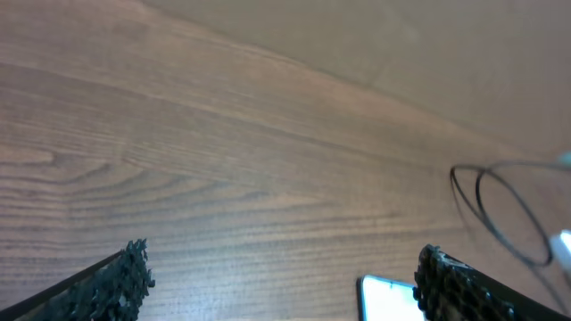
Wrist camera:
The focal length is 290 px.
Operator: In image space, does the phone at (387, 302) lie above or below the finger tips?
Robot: below
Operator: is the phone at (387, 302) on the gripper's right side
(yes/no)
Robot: yes
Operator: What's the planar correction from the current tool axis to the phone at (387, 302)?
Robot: right by 10.0 centimetres / down by 17.7 centimetres
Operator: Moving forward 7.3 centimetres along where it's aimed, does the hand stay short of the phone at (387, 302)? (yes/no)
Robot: yes
